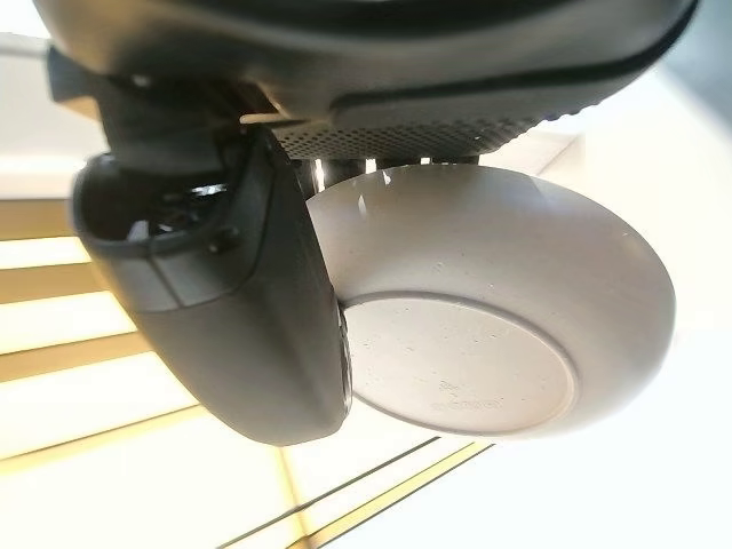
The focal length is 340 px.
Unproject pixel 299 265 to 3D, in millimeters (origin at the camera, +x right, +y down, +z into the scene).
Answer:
(-13, -4, 68)

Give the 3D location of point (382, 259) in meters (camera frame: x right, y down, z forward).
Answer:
(0.005, -0.009, 0.108)

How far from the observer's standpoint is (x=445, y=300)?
0.105 metres

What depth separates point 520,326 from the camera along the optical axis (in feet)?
0.353

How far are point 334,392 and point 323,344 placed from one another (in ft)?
0.061

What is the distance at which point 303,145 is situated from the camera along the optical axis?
0.088 metres

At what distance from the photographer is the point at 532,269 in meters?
0.100

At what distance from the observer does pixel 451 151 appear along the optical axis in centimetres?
9.5

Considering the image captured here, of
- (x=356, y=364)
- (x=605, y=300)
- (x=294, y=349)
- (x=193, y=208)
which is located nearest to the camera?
(x=193, y=208)

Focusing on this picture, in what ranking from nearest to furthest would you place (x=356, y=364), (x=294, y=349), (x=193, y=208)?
1. (x=193, y=208)
2. (x=294, y=349)
3. (x=356, y=364)

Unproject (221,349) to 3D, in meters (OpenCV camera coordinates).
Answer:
(-0.027, 0.012, 0.066)

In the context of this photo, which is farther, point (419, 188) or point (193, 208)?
point (419, 188)

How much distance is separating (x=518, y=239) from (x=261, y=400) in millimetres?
82

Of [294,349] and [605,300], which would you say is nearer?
[294,349]

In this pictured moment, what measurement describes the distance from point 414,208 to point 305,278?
0.154ft

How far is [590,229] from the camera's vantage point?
100 millimetres

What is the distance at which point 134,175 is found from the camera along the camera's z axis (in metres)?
0.051

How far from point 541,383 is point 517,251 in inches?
2.27

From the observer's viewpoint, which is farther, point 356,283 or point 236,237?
point 356,283

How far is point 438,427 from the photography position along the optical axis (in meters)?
0.173

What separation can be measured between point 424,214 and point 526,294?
0.038 m

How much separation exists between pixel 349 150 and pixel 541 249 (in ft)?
0.201

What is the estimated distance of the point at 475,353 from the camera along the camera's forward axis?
125 millimetres
